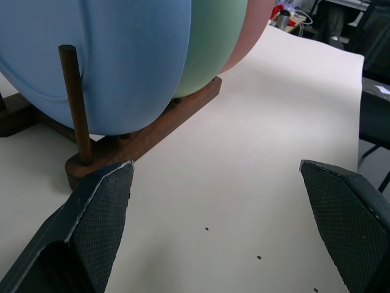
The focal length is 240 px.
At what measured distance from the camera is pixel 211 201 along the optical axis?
0.180 metres

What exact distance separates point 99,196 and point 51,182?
0.408 feet

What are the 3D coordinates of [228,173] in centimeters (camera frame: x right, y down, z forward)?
(2.8, 2.2, 20.6)

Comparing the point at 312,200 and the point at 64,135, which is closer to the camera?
the point at 312,200

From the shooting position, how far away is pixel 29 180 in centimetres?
16.7

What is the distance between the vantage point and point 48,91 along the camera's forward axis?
149mm

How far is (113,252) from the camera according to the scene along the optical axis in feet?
0.248

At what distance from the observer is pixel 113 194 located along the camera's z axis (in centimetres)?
7.8

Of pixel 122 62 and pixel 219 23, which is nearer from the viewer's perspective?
pixel 122 62

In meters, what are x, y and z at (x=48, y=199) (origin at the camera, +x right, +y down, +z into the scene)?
(-0.097, 0.034, 0.159)

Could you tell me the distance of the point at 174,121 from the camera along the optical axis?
23.0cm

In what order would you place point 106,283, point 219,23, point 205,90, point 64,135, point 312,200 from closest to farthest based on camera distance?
point 106,283 → point 312,200 → point 219,23 → point 64,135 → point 205,90

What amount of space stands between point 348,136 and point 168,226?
0.248 meters

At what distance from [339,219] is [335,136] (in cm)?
24.2

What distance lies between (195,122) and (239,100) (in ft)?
0.271

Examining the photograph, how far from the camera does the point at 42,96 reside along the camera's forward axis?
0.157 metres

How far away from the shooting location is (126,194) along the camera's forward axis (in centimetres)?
9.1
